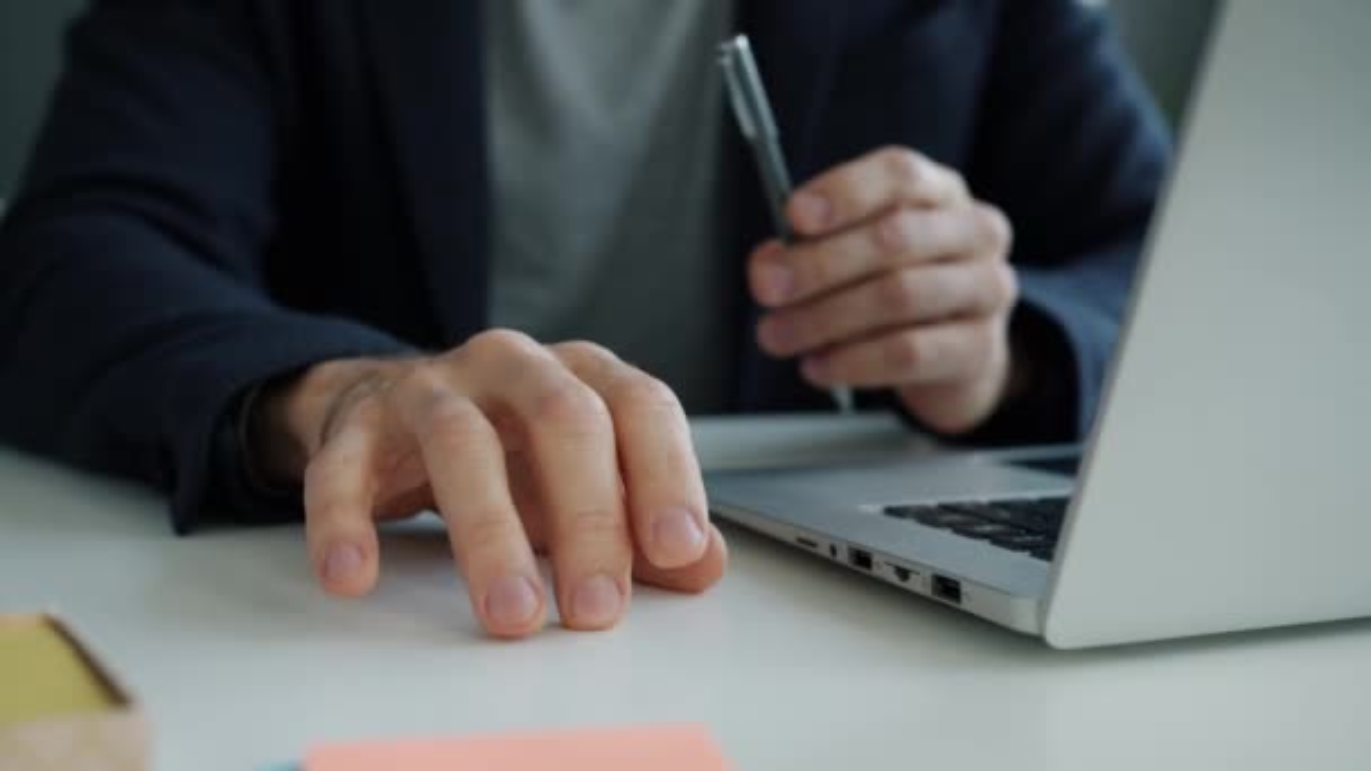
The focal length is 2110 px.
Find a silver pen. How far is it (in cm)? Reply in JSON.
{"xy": [765, 147], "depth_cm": 75.5}
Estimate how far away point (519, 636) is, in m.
0.511
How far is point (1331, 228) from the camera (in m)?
0.471
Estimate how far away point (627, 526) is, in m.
0.528
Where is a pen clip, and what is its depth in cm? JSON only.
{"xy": [747, 89], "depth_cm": 74.4}
